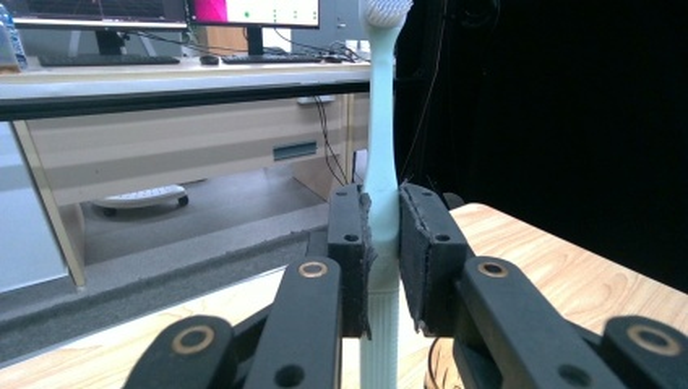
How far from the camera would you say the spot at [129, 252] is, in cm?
About 145.6 centimeters
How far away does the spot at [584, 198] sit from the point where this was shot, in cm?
About 115.7 centimeters
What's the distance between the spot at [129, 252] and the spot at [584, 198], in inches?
About 68.2 inches
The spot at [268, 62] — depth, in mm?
About 1491 millimeters
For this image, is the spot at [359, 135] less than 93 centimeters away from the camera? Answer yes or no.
No
